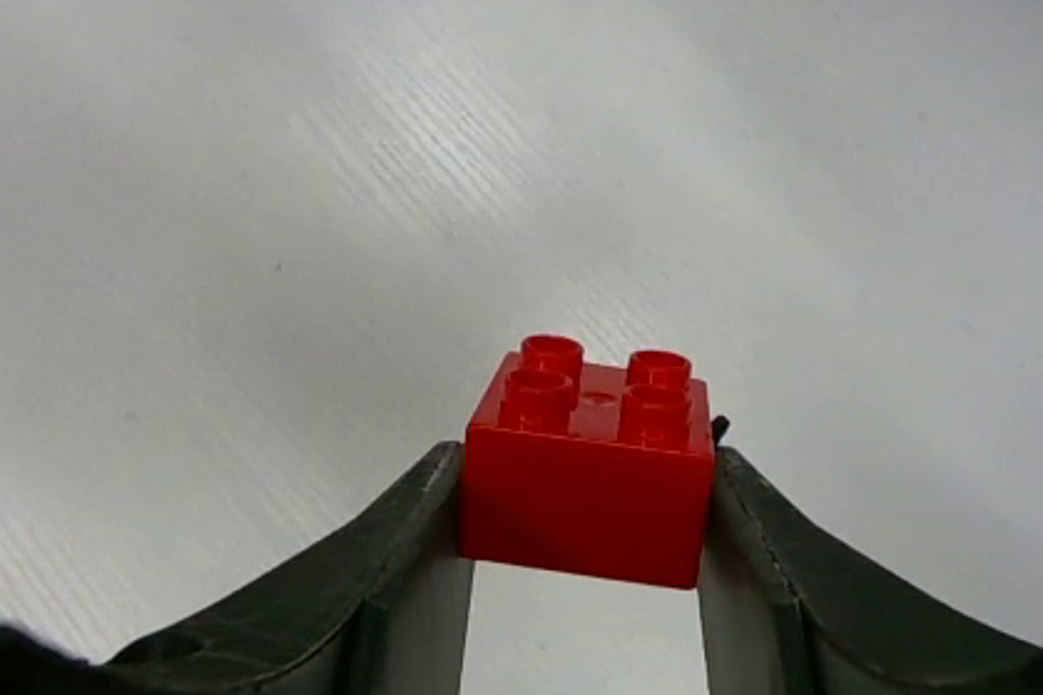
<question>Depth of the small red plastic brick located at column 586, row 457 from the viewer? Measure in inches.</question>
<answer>Roughly 4.8 inches.</answer>
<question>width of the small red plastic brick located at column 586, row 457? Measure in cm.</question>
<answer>It's about 3.1 centimetres across.</answer>
